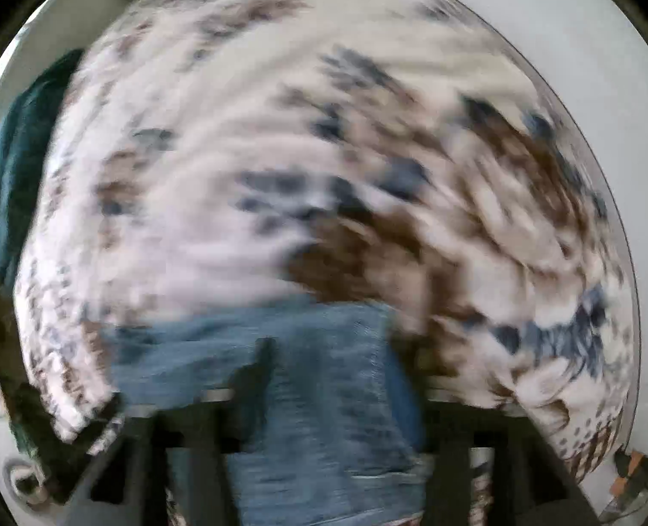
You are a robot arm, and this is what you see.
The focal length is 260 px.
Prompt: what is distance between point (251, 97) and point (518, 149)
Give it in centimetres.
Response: 13 cm

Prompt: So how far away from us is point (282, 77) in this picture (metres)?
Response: 0.11 m

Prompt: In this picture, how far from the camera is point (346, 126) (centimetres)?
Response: 10 cm

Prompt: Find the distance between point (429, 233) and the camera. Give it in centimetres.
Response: 10 cm

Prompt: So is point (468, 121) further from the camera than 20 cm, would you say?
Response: No

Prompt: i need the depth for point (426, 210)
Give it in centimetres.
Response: 10 cm

